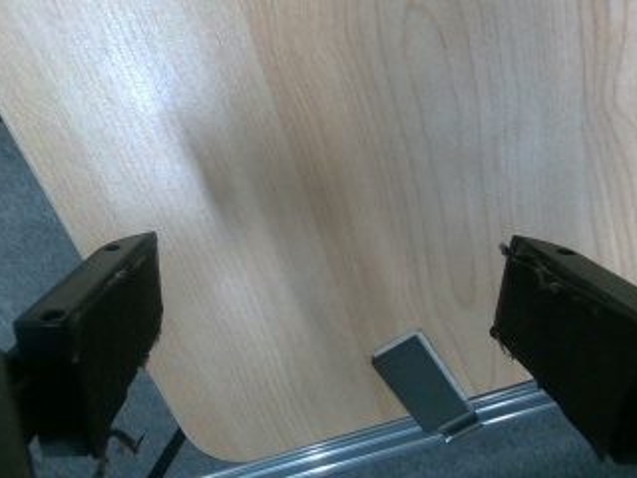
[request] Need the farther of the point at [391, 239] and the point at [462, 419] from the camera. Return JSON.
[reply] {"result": "point at [462, 419]"}
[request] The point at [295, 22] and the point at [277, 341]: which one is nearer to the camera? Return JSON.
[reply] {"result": "point at [295, 22]"}
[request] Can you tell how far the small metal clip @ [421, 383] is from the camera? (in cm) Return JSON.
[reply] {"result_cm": 17.4}
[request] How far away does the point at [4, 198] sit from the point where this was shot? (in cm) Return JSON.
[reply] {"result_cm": 71.7}
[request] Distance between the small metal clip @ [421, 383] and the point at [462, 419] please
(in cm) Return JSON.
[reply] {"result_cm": 2.8}
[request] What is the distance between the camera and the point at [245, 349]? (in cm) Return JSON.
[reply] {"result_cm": 16.3}
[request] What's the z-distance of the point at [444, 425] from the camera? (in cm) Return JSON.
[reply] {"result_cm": 18.3}
